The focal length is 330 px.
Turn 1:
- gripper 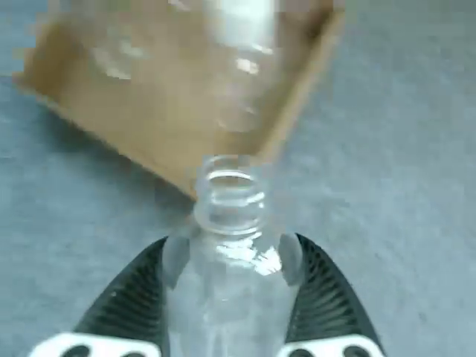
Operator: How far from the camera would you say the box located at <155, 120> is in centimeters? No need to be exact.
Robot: approximately 24 cm
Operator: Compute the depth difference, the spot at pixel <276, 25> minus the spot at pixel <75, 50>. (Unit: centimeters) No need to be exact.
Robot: approximately 3 cm
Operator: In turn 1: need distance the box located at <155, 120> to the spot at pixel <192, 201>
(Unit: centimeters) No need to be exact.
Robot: approximately 6 cm
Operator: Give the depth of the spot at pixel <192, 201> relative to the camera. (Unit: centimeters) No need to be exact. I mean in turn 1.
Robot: approximately 24 cm
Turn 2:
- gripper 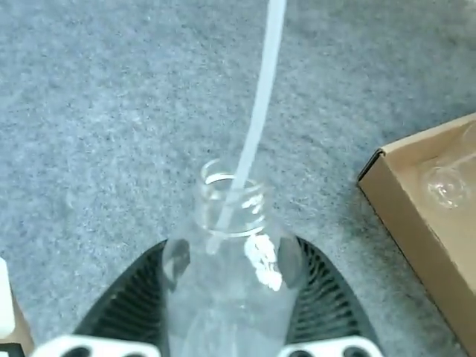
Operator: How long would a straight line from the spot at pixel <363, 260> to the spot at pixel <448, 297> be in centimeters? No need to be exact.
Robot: approximately 5 cm
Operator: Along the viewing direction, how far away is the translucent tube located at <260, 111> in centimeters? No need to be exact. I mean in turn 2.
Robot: approximately 27 cm
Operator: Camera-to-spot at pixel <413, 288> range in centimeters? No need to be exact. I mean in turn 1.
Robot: approximately 25 cm
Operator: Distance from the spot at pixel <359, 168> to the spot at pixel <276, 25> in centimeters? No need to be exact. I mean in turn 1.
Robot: approximately 13 cm
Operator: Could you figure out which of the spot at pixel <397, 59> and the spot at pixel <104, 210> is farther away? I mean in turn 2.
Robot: the spot at pixel <397, 59>
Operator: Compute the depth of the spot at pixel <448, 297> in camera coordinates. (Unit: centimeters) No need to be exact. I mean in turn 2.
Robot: approximately 19 cm
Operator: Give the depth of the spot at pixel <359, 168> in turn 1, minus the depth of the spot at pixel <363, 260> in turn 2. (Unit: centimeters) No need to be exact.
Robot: 4 cm
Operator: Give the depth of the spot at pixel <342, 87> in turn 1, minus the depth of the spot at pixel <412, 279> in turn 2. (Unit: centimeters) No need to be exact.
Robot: 5 cm
